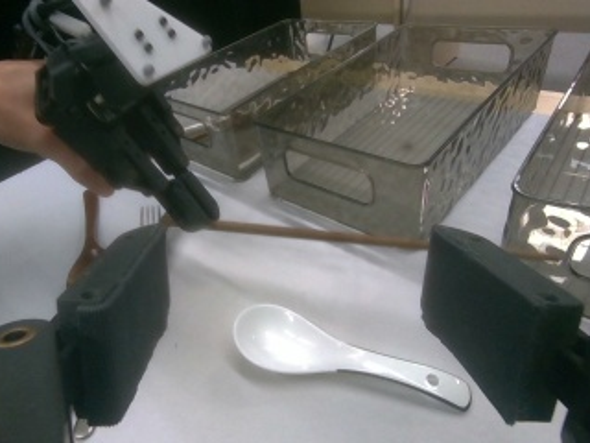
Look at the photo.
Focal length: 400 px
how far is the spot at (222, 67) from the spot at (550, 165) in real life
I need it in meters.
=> Looks like 0.378 m.
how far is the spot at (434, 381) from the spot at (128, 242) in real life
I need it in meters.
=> Looks like 0.196 m.
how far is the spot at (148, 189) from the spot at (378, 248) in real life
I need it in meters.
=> Looks like 0.174 m.
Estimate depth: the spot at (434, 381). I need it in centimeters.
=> 22.2 cm, roughly.
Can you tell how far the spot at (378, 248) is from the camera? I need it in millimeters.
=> Depth: 311 mm.
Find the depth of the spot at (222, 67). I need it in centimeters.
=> It's roughly 51.3 cm from the lens.
